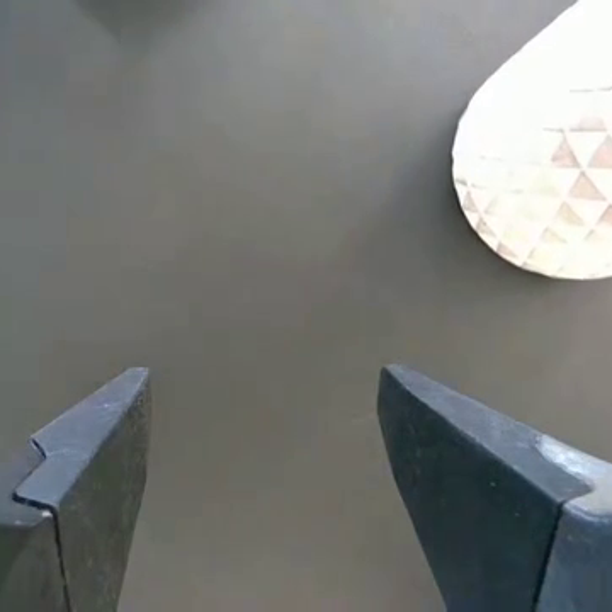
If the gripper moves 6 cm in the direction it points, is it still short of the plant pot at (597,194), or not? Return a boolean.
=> true
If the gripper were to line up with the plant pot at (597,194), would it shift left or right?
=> right
